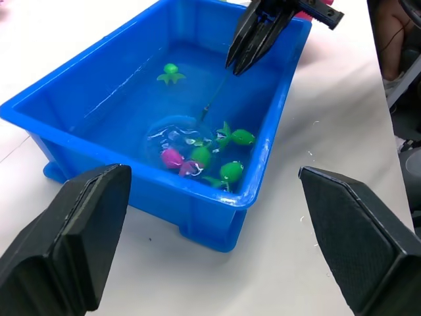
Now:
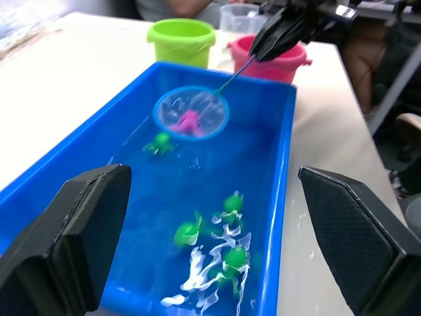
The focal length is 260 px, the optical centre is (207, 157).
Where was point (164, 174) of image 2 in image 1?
[173, 100]
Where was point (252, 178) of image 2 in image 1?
[255, 109]
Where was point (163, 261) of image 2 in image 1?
[166, 168]
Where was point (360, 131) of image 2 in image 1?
[372, 81]
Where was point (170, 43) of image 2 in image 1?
out of view
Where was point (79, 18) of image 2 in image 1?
out of view
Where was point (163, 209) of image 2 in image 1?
[169, 128]
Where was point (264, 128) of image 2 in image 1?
[273, 68]
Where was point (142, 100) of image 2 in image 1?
[156, 29]
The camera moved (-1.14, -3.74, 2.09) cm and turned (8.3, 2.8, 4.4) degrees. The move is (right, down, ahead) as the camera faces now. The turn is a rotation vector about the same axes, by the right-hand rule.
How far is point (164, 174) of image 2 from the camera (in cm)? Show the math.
Same point in image 1: (173, 100)
Lens distortion: small
Without the rotation = (173, 100) rotated by (-8.3, -2.8, -4.4) degrees = (158, 141)
Shift in y = 141 − 174 = -33 px
Pixels from centre = 141 − 157 = -16 px
Depth = (focal length × move down − pixels from centre × move ahead) ÷ shift = (260 × (-3.74) − (-16) × 2.09) ÷ (-33) = (-972.4 − (-33.44)) ÷ (-33) = -938.96 ÷ (-33) = 28.5 cm
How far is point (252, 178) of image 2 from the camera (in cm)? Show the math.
Same point in image 1: (255, 109)
Lens distortion: small
Without the rotation = (255, 109) rotated by (-8.3, -2.8, -4.4) degrees = (239, 144)
Shift in y = 144 − 178 = -34 px
Pixels from centre = 144 − 157 = -13 px
Depth = (focal length × move down − pixels from centre × move ahead) ÷ shift = (260 × (-3.74) − (-13) × 2.09) ÷ (-34) = (-972.4 − (-27.17)) ÷ (-34) = -945.23 ÷ (-34) = 27.8 cm
